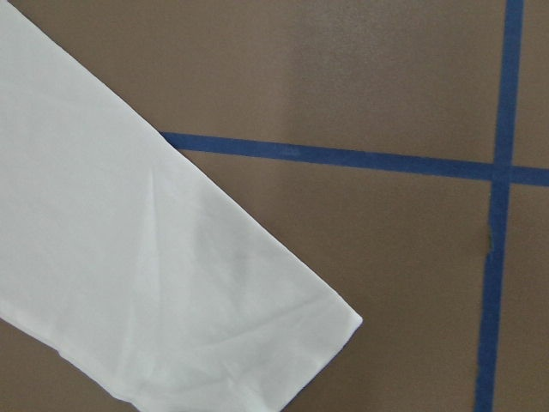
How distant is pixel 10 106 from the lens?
0.266m

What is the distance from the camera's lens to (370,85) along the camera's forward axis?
0.239 meters

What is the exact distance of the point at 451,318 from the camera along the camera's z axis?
0.730 feet

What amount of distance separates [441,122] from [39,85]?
0.259 meters

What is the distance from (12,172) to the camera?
0.262m

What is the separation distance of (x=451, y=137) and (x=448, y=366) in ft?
0.426

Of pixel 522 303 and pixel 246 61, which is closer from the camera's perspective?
pixel 522 303

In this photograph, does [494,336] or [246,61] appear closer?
[494,336]

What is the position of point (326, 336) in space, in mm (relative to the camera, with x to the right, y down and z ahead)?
(29, 76, 230)

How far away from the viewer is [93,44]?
0.263 metres

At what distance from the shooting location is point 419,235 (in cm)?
22.8

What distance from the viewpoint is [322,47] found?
0.244 metres

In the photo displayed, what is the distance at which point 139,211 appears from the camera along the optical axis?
0.249 m

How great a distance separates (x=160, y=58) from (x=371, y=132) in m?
0.142

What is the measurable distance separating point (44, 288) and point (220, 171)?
13.6 centimetres

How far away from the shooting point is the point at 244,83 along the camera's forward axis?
0.248 meters

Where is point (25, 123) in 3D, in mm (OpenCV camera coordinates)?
(-167, -54, 264)

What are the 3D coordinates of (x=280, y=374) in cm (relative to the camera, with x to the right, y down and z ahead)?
(0.3, 9.9, 23.1)

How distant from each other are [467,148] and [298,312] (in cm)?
13.6

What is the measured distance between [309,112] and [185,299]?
13.7cm

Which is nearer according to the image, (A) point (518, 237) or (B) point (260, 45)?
(A) point (518, 237)
